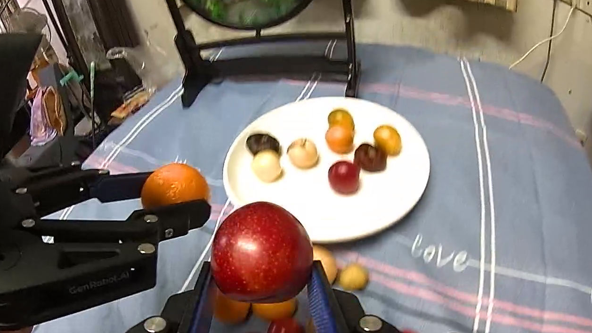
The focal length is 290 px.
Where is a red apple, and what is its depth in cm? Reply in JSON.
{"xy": [262, 252], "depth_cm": 9.8}
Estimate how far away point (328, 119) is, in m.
0.394
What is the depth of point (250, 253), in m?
0.099
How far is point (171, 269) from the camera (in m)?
0.323
